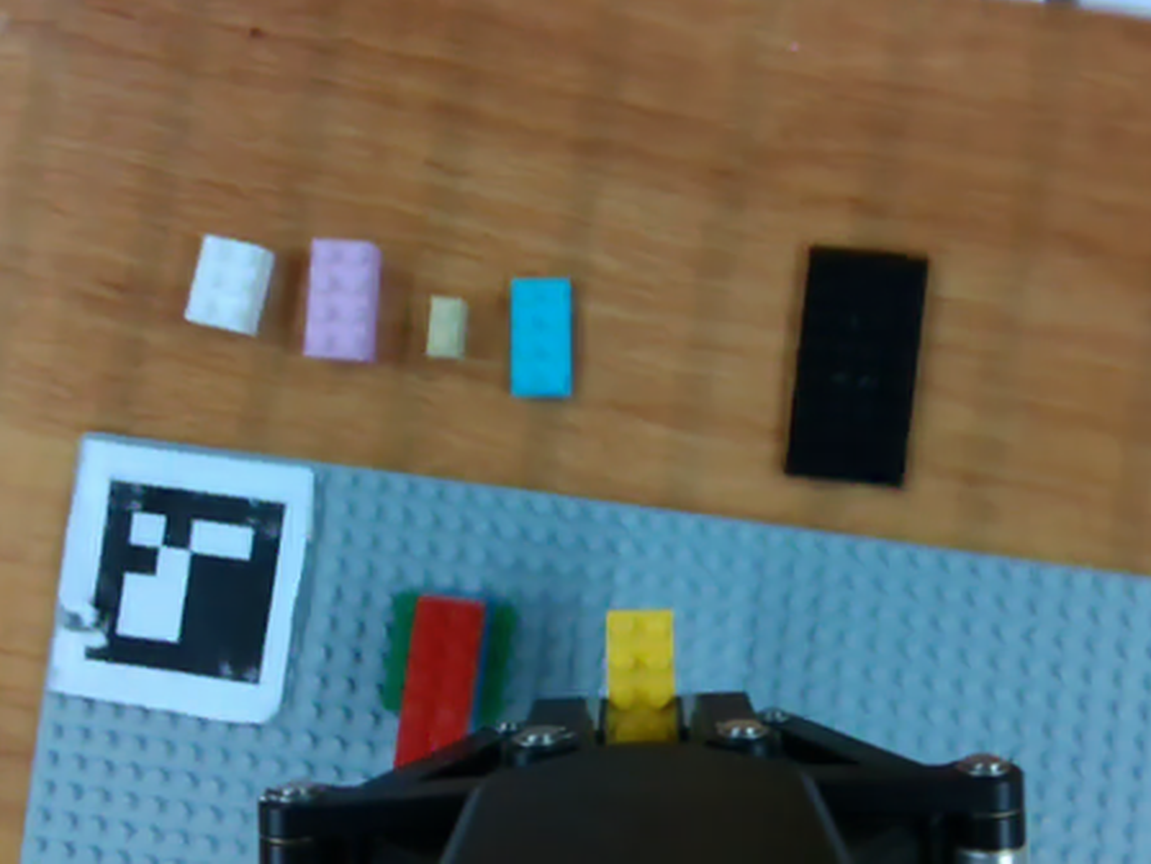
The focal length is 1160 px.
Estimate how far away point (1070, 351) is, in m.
0.314
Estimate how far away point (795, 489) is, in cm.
31.6
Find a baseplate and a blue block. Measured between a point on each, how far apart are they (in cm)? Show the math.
Baseplate: pixel (957, 654), depth ≈ 31.0 cm
Blue block: pixel (540, 297), depth ≈ 31.8 cm
Gap across the image ≈ 14.8 cm
Depth gap = 31.8 - 31.0 = 0.8 cm
Straight-line distance = sqrt(gap across the image^2 + depth gap^2) = sqrt(14.8^2 + 0.8^2) = 14.8 cm
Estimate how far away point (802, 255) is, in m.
0.320
